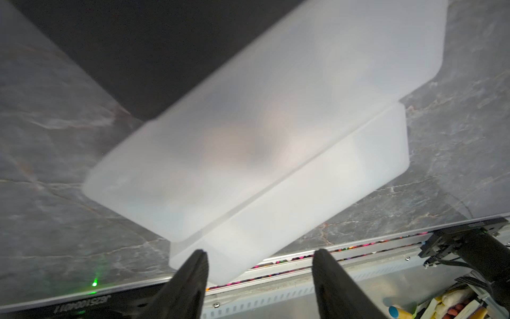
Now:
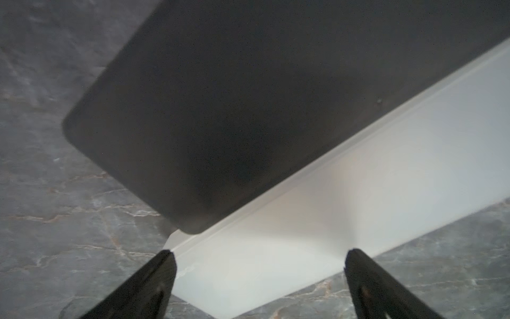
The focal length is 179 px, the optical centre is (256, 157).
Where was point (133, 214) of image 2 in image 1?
[46, 125]
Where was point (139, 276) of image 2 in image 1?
on the gripper
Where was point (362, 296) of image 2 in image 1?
on the gripper
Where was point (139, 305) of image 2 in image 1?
on the gripper
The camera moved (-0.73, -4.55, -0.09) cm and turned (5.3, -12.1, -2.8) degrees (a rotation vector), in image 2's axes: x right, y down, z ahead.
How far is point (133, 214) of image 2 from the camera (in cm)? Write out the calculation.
Same point in image 1: (46, 125)
Lens distortion: small
Without the rotation = (46, 125) rotated by (-5.3, 12.1, 2.8) degrees = (122, 139)
Disparity in y = 139 - 214 = -75 px
Pixels from centre = 139 - 157 = -18 px
Depth = (focal length · move down - pixels from centre · move ahead) / disparity = (179 · (-4.55) - (-18) · (-0.09)) / (-75) = (-814.45 - 1.62) / (-75) = -816.07 / (-75) = 10.9 cm
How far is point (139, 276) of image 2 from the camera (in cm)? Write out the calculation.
Same point in image 1: it moves with the camera, so can't triangulate
Estimated depth ≈ 7.5 cm
